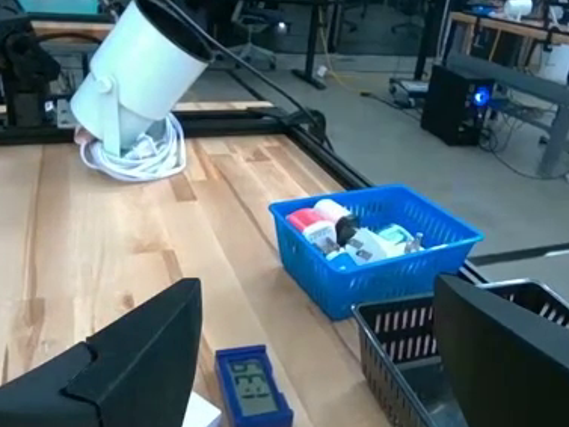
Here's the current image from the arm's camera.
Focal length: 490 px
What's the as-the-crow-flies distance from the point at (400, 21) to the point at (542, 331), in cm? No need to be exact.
480
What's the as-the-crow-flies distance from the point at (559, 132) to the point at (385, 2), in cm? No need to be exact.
206
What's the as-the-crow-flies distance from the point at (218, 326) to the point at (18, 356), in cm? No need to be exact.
14
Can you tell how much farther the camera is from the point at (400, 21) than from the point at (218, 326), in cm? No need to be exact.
407
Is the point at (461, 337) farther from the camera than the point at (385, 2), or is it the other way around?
point at (385, 2)
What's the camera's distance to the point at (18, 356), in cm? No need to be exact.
33
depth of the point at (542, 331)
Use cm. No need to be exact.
8
